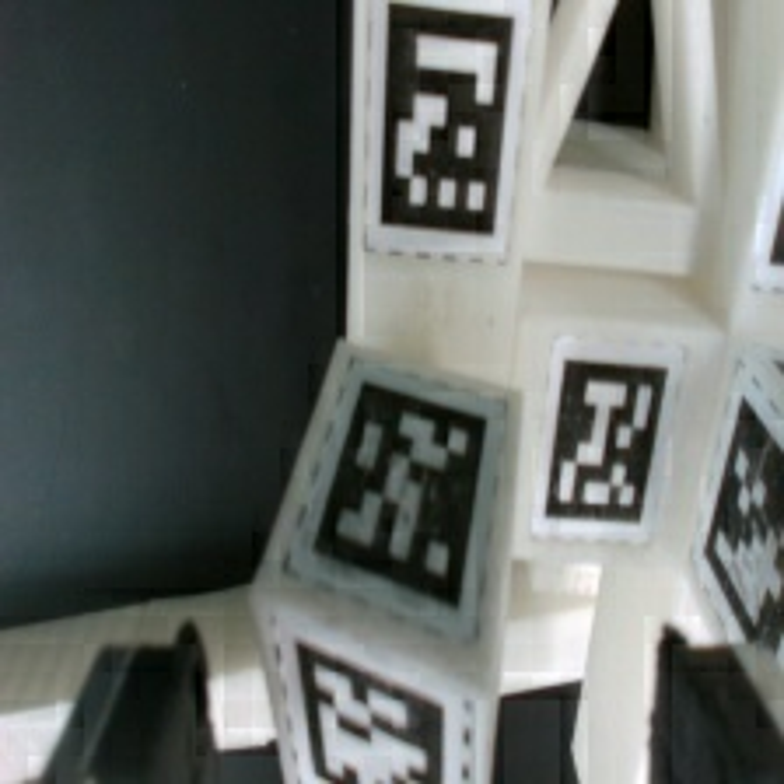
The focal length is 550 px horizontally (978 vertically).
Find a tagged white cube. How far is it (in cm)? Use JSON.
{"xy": [379, 593], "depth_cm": 7.2}
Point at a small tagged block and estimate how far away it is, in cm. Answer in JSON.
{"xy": [607, 421], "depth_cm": 10.7}
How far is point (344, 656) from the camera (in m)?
0.072
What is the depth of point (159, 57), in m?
0.180
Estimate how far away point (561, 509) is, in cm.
11.1
